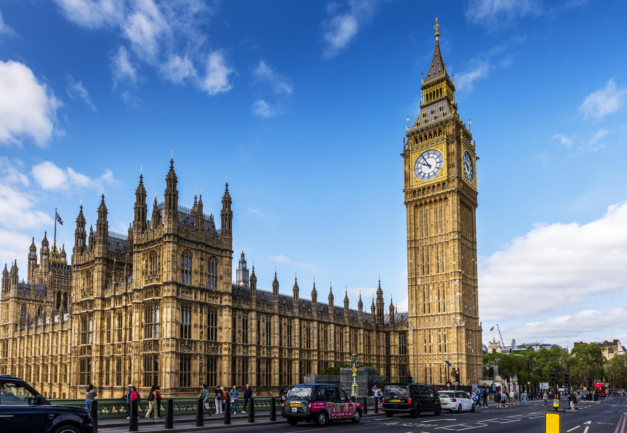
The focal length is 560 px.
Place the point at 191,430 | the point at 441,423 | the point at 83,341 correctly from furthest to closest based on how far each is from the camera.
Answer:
the point at 83,341 → the point at 441,423 → the point at 191,430

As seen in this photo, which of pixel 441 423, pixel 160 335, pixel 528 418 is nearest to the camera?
pixel 441 423

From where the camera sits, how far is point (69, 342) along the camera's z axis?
64.9 m

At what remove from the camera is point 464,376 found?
74.0 m

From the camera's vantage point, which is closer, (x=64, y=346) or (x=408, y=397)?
(x=408, y=397)

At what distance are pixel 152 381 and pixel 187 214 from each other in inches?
642

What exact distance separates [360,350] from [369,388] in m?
17.1

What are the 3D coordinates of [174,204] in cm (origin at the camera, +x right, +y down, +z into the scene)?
(-1267, -107, 5097)

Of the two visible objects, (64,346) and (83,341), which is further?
(64,346)

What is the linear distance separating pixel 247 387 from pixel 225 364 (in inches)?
813

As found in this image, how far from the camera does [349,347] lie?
77812 millimetres

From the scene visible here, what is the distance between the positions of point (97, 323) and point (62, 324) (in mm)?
17449

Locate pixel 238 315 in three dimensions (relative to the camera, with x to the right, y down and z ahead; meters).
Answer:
(-7.78, 10.20, 57.81)

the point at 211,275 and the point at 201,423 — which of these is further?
the point at 211,275

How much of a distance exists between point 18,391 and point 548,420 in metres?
12.0

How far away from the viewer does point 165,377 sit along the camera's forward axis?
47281mm

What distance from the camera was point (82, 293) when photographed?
200 ft

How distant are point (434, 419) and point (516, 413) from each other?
12952 mm

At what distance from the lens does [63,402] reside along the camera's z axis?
95.0ft

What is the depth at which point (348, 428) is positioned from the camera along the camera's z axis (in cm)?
2498

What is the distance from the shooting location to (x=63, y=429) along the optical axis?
13703mm

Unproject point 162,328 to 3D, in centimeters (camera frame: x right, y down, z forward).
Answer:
(-1322, 980, 4900)

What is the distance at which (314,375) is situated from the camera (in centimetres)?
5891
